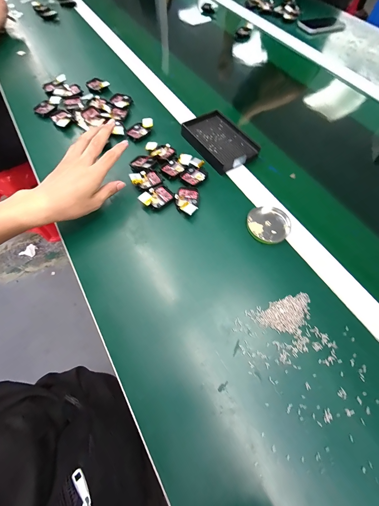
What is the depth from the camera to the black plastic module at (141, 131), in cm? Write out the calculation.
Edges: (127, 136), (152, 119)
Actual span across the view ≈ 6.1 cm
Apparent span = √((152 − 127)² + (136 − 119)²) = 30 px
Focal length ≈ 230 px
Distance from the camera = focal length × actual span ÷ apparent span = 230 × 6.1 ÷ 30 = 46.8 cm
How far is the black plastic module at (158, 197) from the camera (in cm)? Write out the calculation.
Edges: (144, 206), (168, 189)
Actual span across the view ≈ 4.8 cm
Apparent span = √((168 − 144)² + (206 − 189)²) = 29 px
Distance from the camera = focal length × actual span ÷ apparent span = 230 × 4.8 ÷ 29 = 38.1 cm
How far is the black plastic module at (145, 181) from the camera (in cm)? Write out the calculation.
Edges: (131, 183), (160, 177)
Actual span across the view ≈ 5.0 cm
Apparent span = √((160 − 131)² + (183 − 177)²) = 30 px
Distance from the camera = focal length × actual span ÷ apparent span = 230 × 5.0 ÷ 30 = 38.3 cm
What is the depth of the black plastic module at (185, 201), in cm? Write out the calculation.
Edges: (189, 188), (189, 216)
Actual span across the view ≈ 4.7 cm
Apparent span = 216 − 188 = 28 px
Distance from the camera = focal length × actual span ÷ apparent span = 230 × 4.7 ÷ 28 = 38.6 cm
